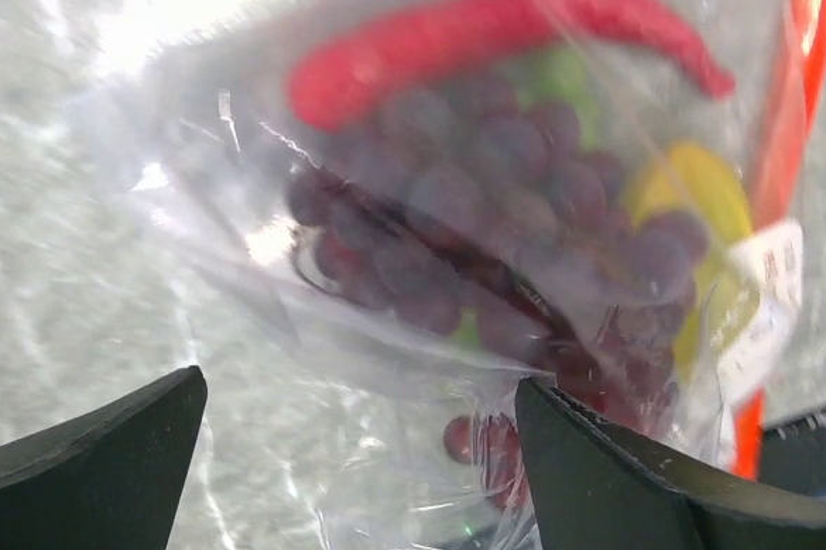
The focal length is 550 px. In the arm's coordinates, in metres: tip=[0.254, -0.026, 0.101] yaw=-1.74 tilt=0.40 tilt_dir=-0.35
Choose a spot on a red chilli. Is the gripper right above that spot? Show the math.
Red chilli: pixel (496, 34)
Going straight down, the gripper lands at: (352, 256)
Gap right in the picture ≈ 0.048 m
Gap up in the picture ≈ 0.084 m
Picture right, in the arm's axes = (cos(yaw), sin(yaw)) = (cos(-1.74), sin(-1.74)) = (-0.168, -0.986)
Picture up, in the arm's axes = (-sin(yaw), cos(yaw)) = (0.986, -0.168)
Move = gap right × picture right + gap up × picture up = 0.048 × (-0.168, -0.986) + 0.084 × (0.986, -0.168) = (0.075, -0.061) m
Target = tip + move = (0.254, -0.026) + (0.075, -0.061) = (0.329, -0.087) m
Length of the move = √(0.075² + (-0.061)²) = 0.097 m
Lined up (within 0.02 m)? 0.097 ≥ 0.02, so no
